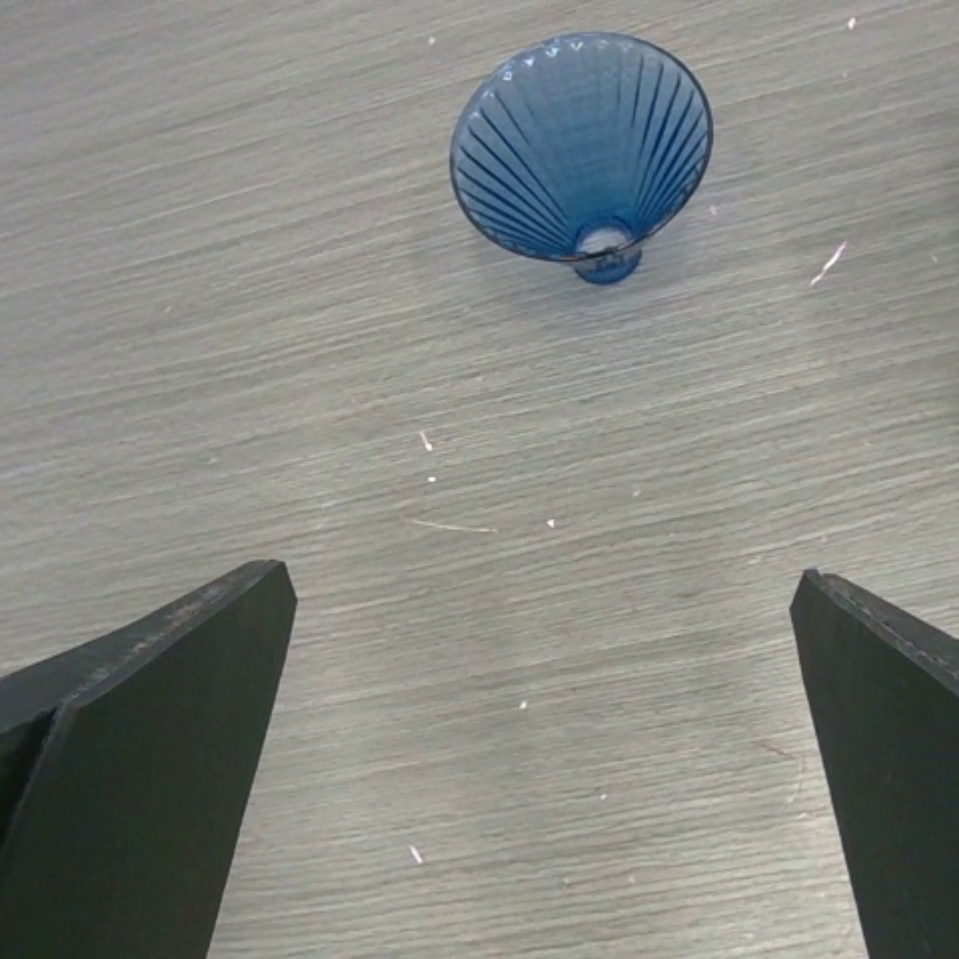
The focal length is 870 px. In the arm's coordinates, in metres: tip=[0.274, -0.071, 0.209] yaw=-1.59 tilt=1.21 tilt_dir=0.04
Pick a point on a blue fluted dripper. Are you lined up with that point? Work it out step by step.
Blue fluted dripper: pixel (584, 124)
Spot straight below the gripper: (633, 693)
Offset right in the image ≈ -0.005 m
Offset up in the image ≈ 0.210 m
Image right, in the arm's axes = (cos(yaw), sin(yaw)) = (cos(-1.59), sin(-1.59)) = (-0.019, -1.000)
Image up, in the arm's axes = (-sin(yaw), cos(yaw)) = (1.000, -0.019)
Move = offset right * image right + offset up * image up = -0.005 * (-0.019, -1.000) + 0.210 * (1.000, -0.019) = (0.210, 0.001) m
New position = tip + move = (0.274, -0.071) + (0.210, 0.001) = (0.484, -0.070) m
Length of the move = sqrt(0.210^2 + 0.001^2) = 0.210 m
Lined up (within 0.02 m)? 0.210 >= 0.02, so no
